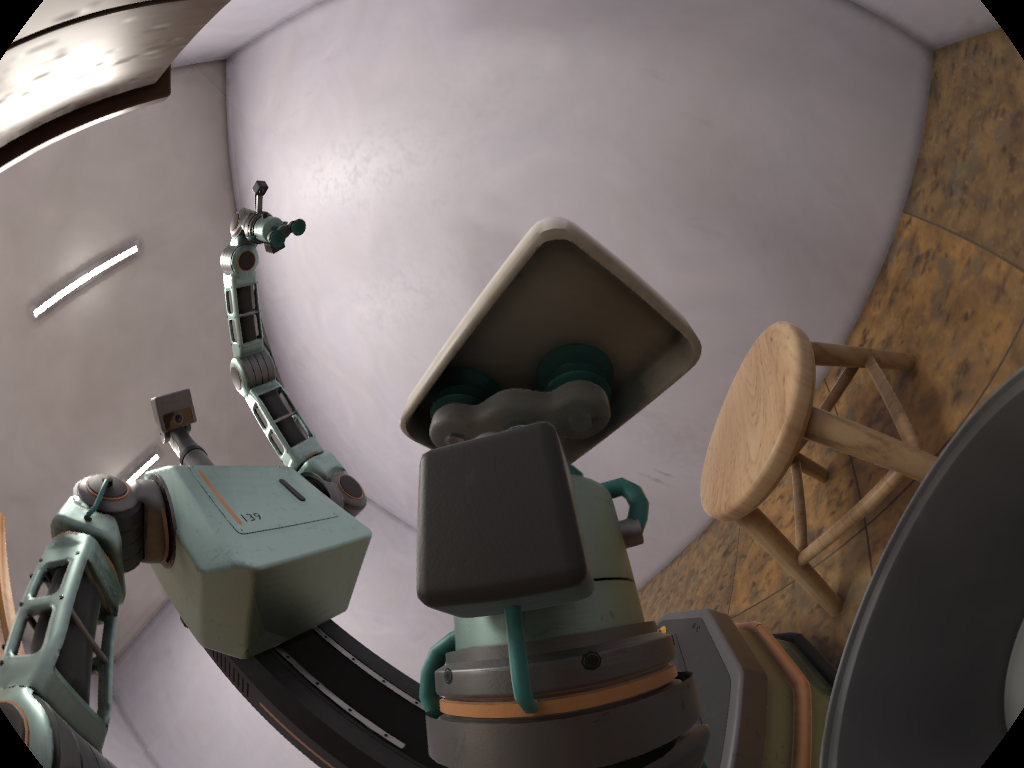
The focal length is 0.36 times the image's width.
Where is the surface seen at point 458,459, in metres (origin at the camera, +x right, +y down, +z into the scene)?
(-0.011, 0.016, 0.076)

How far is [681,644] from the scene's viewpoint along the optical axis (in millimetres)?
344

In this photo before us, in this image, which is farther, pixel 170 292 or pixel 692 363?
pixel 170 292

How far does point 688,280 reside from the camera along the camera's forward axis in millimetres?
719

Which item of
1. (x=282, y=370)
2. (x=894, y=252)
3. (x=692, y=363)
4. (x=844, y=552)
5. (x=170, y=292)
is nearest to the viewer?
(x=692, y=363)

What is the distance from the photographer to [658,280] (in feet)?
2.47

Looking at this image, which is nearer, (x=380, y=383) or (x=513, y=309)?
(x=513, y=309)

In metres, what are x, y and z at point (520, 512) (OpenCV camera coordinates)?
(0.002, 0.023, 0.063)

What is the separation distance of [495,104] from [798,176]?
67.6cm

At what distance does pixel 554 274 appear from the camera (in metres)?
0.12

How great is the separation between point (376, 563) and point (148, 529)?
214.7cm

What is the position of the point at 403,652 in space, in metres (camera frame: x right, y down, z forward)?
(-0.640, 1.585, 1.684)

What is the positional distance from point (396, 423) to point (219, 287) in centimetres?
127.8

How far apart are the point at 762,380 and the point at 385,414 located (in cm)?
155.8

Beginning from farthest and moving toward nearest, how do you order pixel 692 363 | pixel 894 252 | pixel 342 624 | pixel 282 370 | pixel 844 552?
pixel 282 370, pixel 342 624, pixel 894 252, pixel 844 552, pixel 692 363

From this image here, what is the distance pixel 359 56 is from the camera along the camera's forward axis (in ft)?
2.30

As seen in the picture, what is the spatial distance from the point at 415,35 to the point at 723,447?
1.15 meters

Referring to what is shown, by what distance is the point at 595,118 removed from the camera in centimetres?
60.9

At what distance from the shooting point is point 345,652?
1.395ft

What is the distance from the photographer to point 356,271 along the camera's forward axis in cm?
120.3

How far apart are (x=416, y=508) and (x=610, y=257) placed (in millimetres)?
2259

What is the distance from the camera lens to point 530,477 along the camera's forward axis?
2.67 inches

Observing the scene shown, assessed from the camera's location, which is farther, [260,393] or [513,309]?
[260,393]
